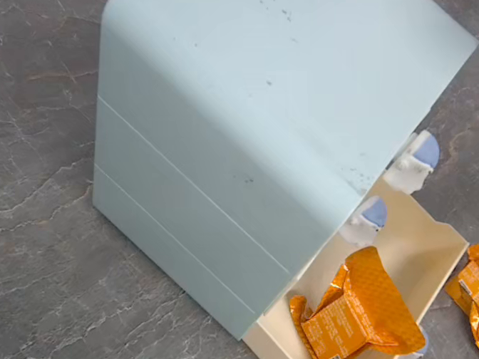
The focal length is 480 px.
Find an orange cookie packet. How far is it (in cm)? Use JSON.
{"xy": [362, 318], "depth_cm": 30.5}
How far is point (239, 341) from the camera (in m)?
0.323
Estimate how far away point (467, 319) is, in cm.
40.0
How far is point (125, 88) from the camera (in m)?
0.220
